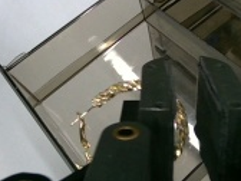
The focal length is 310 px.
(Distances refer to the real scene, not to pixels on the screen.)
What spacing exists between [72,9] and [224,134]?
0.232 metres

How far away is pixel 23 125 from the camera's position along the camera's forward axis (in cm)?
22.6

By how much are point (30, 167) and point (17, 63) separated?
10.4 centimetres

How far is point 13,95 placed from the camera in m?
0.241

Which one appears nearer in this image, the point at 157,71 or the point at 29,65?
the point at 157,71

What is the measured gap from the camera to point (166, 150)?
7.7 centimetres

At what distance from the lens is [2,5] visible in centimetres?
29.9

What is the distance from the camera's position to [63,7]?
282 mm

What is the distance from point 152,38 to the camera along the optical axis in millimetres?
164

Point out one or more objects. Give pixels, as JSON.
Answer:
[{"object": "gold chain", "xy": [104, 99]}]

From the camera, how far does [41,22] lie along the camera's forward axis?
0.277m

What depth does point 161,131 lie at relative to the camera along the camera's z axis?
7.6 centimetres

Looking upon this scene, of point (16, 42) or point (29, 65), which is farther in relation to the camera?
point (16, 42)

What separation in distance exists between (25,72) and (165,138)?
73mm

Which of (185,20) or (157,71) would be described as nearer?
(157,71)

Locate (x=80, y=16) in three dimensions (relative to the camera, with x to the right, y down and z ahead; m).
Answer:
(-0.016, -0.030, 0.128)

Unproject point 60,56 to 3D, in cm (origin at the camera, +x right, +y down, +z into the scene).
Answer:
(-2.5, -1.5, 13.5)

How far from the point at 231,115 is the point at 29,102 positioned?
0.239 feet
